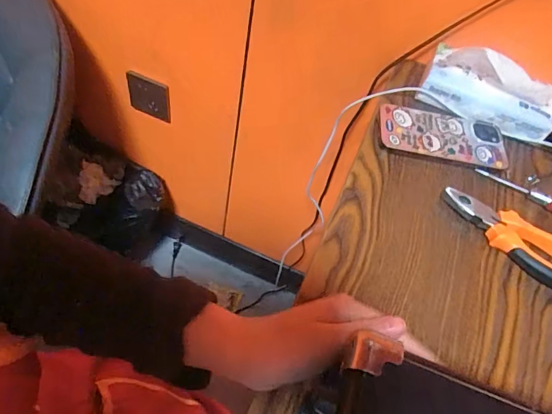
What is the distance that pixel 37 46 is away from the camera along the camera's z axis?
727 mm

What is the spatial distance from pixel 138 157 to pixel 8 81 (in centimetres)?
44.2

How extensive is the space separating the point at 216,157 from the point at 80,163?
33.7 centimetres

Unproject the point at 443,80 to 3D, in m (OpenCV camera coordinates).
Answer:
(0.191, -0.145, 0.490)

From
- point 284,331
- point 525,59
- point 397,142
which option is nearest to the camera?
point 284,331

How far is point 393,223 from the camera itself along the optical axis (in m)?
0.42

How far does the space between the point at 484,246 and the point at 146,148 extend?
94.6cm

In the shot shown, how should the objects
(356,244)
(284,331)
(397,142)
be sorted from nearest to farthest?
1. (284,331)
2. (356,244)
3. (397,142)

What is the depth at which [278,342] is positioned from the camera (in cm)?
26.7

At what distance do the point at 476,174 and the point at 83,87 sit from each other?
881 millimetres

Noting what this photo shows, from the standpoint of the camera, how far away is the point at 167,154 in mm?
1163

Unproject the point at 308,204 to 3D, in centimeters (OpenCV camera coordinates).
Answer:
(9.3, -0.8, 121.5)

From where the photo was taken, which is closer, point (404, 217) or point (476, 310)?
point (476, 310)

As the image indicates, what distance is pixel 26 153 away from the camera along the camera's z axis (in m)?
0.80

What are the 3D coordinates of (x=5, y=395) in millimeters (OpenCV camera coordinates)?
(-165, 115, 261)

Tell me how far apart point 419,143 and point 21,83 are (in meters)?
0.68

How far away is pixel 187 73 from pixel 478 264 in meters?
0.76

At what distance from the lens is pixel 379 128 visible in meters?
0.47

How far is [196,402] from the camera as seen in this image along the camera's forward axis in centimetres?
51.1

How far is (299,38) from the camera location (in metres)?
0.76

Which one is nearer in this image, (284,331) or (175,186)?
(284,331)

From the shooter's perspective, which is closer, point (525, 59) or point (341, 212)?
point (341, 212)

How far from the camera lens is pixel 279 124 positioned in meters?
1.02
